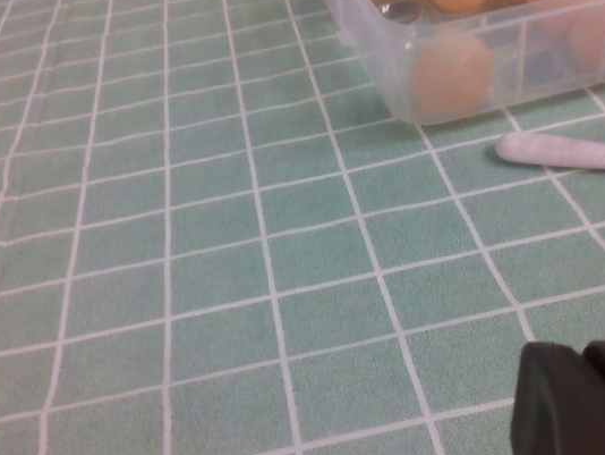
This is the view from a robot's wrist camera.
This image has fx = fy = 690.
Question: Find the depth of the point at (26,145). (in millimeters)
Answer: Estimated at 440mm.

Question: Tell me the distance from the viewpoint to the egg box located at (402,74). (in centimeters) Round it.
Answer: Its depth is about 36cm.

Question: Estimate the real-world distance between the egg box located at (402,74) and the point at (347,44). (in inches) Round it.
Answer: I get 5in.

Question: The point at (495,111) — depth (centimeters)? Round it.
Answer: The camera is 38cm from the point at (495,111).

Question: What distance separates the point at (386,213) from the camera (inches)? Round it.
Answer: Maybe 13in.

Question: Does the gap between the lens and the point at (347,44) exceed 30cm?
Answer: yep

